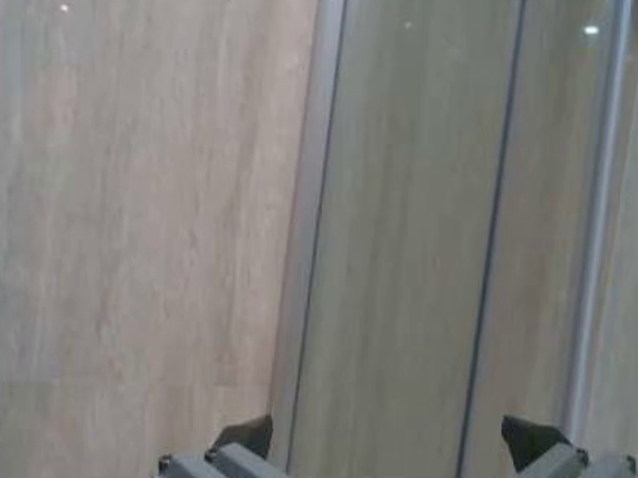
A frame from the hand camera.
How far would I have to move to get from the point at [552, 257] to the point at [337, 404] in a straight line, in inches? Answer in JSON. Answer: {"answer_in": 13.4}
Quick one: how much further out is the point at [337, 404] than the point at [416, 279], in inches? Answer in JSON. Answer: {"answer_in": 4.5}
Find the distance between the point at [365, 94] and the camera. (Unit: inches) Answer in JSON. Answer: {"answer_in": 27.1}
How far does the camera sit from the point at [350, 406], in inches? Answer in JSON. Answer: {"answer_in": 24.5}
